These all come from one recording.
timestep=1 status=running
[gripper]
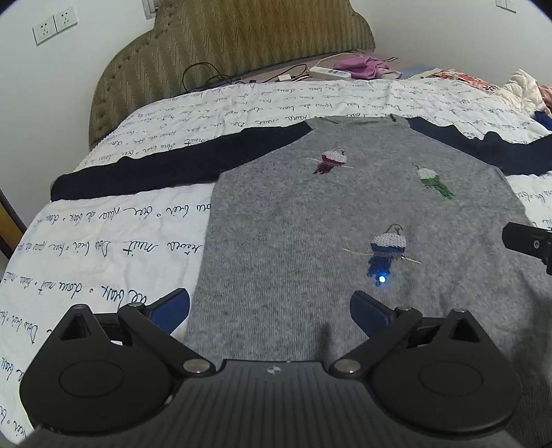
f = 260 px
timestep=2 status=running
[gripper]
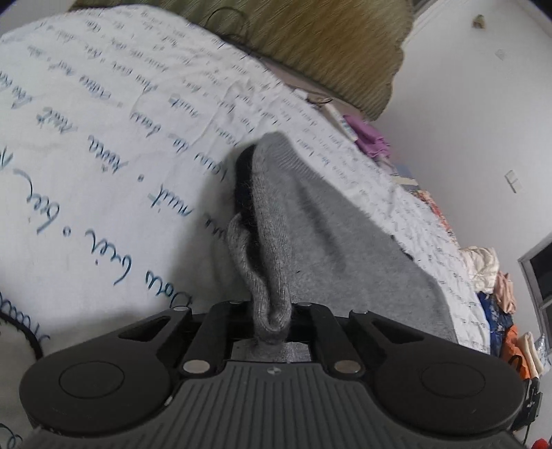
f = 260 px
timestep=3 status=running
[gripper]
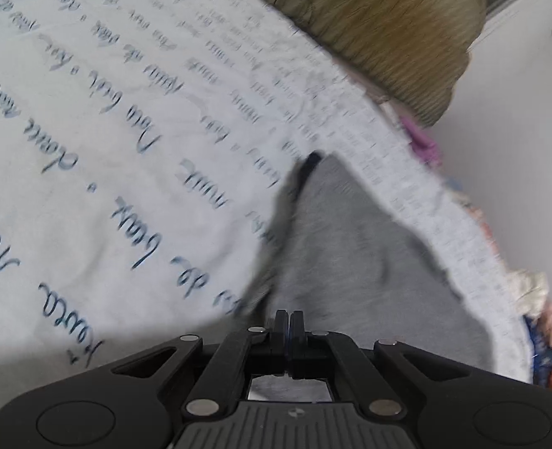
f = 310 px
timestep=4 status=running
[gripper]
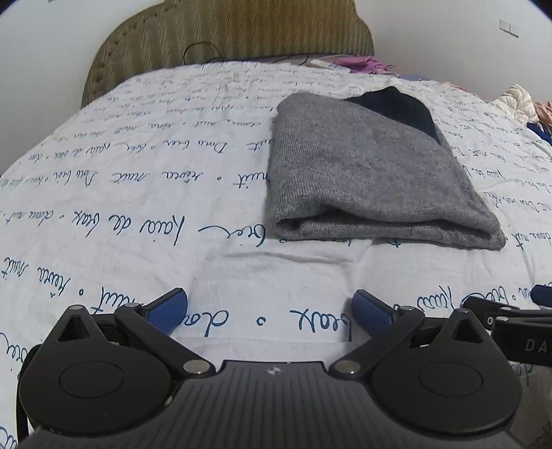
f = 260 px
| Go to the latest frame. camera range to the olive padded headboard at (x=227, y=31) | 848 mm |
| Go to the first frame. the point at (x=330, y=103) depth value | 504 mm |
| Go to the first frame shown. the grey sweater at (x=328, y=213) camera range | 262 mm |
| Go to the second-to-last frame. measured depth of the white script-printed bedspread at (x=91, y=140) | 161 mm |
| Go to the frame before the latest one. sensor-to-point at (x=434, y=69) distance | 1391 mm |
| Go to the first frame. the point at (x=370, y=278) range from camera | 201 mm |
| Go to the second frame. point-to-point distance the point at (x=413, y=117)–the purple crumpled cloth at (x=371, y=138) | 1296 mm |
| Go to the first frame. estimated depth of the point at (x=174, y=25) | 693 mm |
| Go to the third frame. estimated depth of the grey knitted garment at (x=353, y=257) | 258 mm |
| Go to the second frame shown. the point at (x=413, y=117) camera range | 1723 mm |
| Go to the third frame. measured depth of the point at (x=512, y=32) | 1288 mm |
